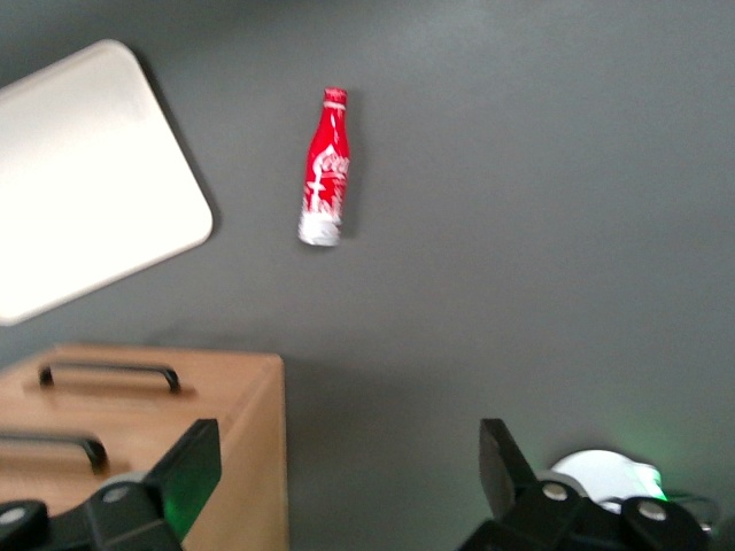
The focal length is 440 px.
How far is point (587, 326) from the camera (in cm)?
61.3
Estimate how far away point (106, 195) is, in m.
0.583
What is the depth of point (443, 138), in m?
0.558
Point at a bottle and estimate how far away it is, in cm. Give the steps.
Location: (327, 157)
Edges: (318, 244), (335, 89)
Size in the image = sqrt((335 - 318)**2 + (244 - 89)**2) = 156 px
Physical size ~ 18.5 cm
Depth = focal length * physical size / size in the image = 440 * 18.5 / 156 = 52.2 cm
